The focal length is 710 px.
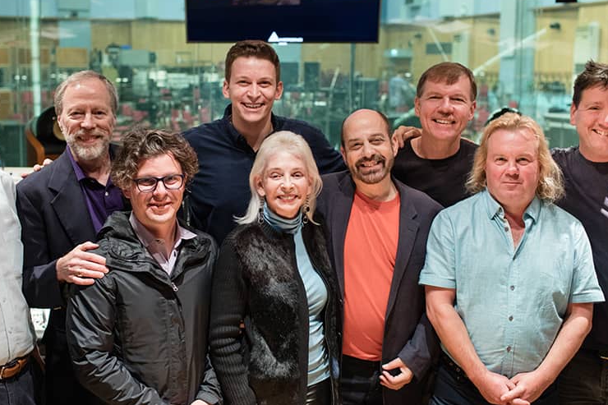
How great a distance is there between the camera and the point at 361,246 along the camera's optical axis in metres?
2.57

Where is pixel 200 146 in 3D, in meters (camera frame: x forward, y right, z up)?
(3.05, -0.45, 0.24)

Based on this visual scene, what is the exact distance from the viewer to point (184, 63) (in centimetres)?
648

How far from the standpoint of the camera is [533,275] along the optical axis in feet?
7.72

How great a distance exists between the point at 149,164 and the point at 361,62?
4.82 meters

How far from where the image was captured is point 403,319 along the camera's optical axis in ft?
8.25

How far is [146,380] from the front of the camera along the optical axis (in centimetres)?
218

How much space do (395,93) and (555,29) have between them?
5.09 feet

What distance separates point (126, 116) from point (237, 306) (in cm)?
450

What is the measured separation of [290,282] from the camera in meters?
2.37

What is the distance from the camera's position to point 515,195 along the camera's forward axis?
2.40m

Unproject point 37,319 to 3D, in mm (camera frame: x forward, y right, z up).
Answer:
(3190, -1214, -535)

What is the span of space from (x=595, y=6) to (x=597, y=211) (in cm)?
423

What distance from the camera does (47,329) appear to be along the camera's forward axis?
8.46 feet

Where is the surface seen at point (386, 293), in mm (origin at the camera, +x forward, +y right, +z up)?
(2544, 294, -325)

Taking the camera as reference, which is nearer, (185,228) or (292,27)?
(185,228)

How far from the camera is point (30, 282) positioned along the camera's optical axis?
2.35 m

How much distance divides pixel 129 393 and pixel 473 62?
552cm

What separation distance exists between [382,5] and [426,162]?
4231mm

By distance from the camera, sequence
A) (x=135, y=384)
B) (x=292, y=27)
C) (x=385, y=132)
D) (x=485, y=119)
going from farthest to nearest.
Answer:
(x=485, y=119) → (x=292, y=27) → (x=385, y=132) → (x=135, y=384)

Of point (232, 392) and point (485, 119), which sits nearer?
point (232, 392)

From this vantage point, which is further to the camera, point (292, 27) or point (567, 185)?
point (292, 27)

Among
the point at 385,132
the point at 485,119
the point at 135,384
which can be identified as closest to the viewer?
the point at 135,384
